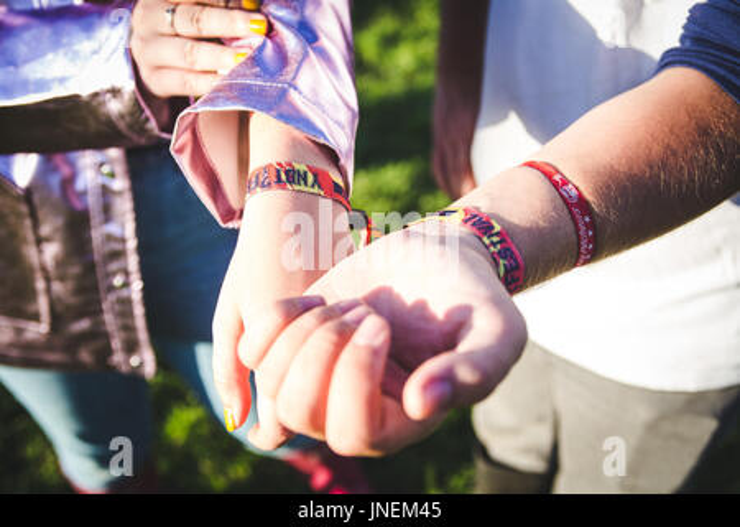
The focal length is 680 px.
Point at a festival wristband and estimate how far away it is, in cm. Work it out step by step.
Location: (490, 242)
Edges: (443, 209), (523, 275)
Apparent size = √((523 - 443)² + (275 - 209)²) = 104 px
Physical size ≈ 5.8 cm
Depth = focal length · physical size / apparent size = 680 · 5.8 / 104 = 37.9 cm
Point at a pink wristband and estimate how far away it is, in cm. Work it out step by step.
Location: (573, 208)
Edges: (543, 162), (592, 257)
Apparent size = √((592 - 543)² + (257 - 162)²) = 107 px
Physical size ≈ 6.2 cm
Depth = focal length · physical size / apparent size = 680 · 6.2 / 107 = 39.4 cm
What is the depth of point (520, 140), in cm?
57.2
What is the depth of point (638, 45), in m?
0.47
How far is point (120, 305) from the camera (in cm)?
58.2
